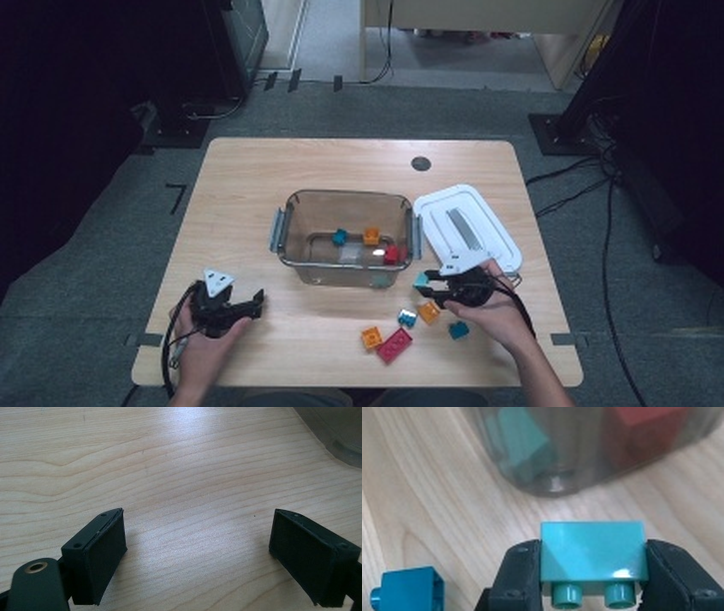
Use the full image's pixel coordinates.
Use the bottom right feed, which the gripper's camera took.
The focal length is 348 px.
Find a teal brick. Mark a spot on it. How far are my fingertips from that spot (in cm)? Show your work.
Where the fingertips would meet: pixel (592, 568), depth ≈ 11.2 cm
Teal brick: pixel (593, 563), depth ≈ 9.5 cm
Forward = object depth - fingertip depth = 9.5 - 11.2 = -1.7 cm
Right of the fingertips ≈ -0.1 cm
Down from the fingertips ≈ -0.2 cm
Straight-line distance = √(forward² + right² + down²) = √((-1.7)² + (-0.1)² + (-0.2)²) = 1.7 cm
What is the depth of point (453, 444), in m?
0.181
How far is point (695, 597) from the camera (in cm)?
7.1
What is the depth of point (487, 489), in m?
0.167
